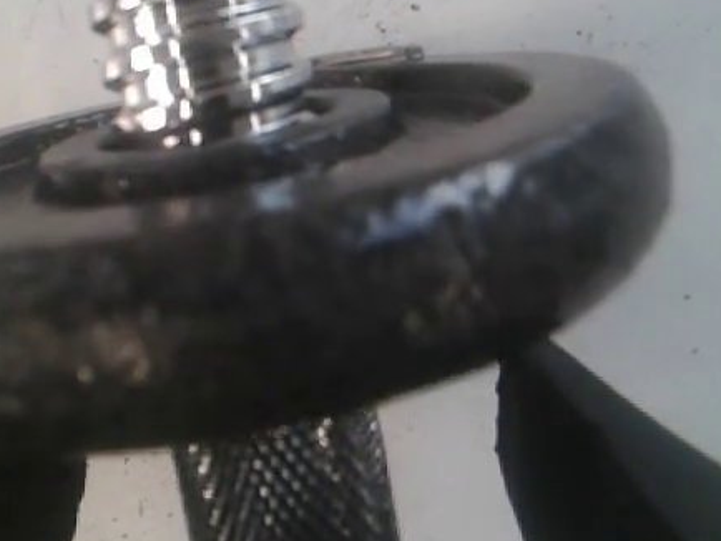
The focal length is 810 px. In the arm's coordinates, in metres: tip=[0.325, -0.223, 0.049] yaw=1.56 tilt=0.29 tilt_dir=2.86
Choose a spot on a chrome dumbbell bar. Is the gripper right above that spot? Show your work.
Chrome dumbbell bar: at (284, 510)
Where the gripper would land: (292, 393)
Offset right in the picture ≈ -0.003 m
Offset up in the picture ≈ -0.002 m
Picture right, in the arm's axes = (cos(yaw), sin(yaw)) = (cos(1.56), sin(1.56)) = (0.011, 1.000)
Picture up, in the arm's axes = (-sin(yaw), cos(yaw)) = (-1.000, 0.011)
Move = offset right · picture right + offset up · picture up = -0.003 · (0.011, 1.000) + (-0.002) · (-1.000, 0.011) = (0.002, -0.003) m
Target = tip + move = (0.325, -0.223) + (0.002, -0.003) = (0.327, -0.226) m
Distance to move = √(0.002² + (-0.003)²) = 0.004 m
Lined up (within 0.02 m)? 0.004 < 0.02, so yes
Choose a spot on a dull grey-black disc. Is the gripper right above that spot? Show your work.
Dull grey-black disc: at (216, 294)
Where the gripper would land: (292, 393)
Offset right in the picture ≈ -0.010 m
Offset up in the picture ≈ 0.031 m
Picture right, in the arm's axes = (cos(yaw), sin(yaw)) = (cos(1.56), sin(1.56)) = (0.011, 1.000)
Picture up, in the arm's axes = (-sin(yaw), cos(yaw)) = (-1.000, 0.011)
Move = offset right · picture right + offset up · picture up = -0.010 · (0.011, 1.000) + 0.031 · (-1.000, 0.011) = (-0.031, -0.010) m
Target = tip + move = (0.325, -0.223) + (-0.031, -0.010) = (0.294, -0.233) m
Distance to move = √((-0.031)² + (-0.010)²) = 0.033 m
Lined up (within 0.02 m)? 0.033 ≥ 0.02, so no
